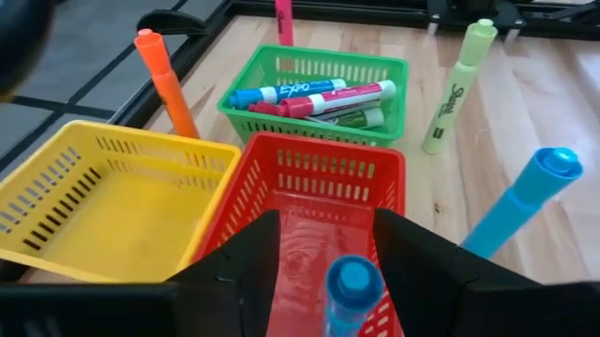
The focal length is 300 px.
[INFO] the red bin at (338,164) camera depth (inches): 9
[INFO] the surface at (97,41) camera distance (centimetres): 220
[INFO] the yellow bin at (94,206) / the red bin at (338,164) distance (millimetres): 209
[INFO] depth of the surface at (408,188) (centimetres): 27
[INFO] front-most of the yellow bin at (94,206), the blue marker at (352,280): blue marker
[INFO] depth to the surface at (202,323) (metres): 0.04
